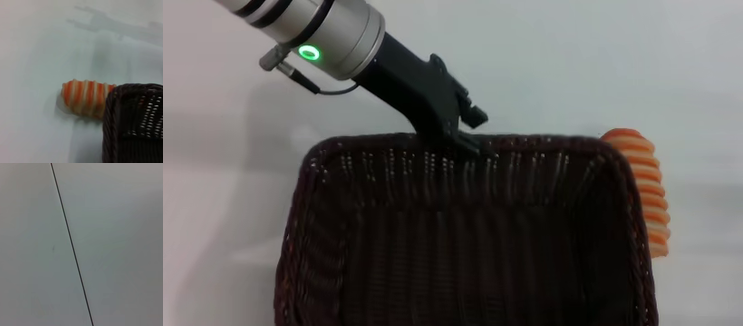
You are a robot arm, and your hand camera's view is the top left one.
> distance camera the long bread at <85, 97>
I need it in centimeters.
34.9
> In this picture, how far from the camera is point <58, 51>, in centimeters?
46.1
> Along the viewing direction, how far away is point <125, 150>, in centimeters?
34.6
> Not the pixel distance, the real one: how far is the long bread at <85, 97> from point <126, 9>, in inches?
14.2
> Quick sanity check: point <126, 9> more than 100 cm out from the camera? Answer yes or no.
no
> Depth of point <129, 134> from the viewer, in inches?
14.2
